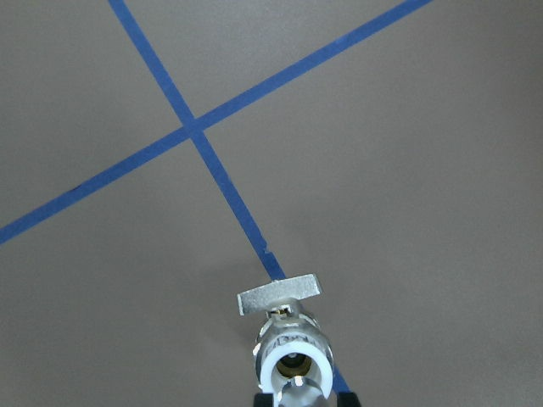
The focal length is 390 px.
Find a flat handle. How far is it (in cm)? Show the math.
Location: (279, 297)
Opposite edges: (238, 306), (318, 280)
Span in the image = sqrt((318 - 238)**2 + (306 - 280)**2) = 84 px
Real span ~ 4.9 cm
Distance = focal length * real span / span in the image = 390 * 4.9 / 84 = 22.8 cm
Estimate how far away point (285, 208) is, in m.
0.280
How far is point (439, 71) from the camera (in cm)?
28.7
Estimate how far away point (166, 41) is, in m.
0.289
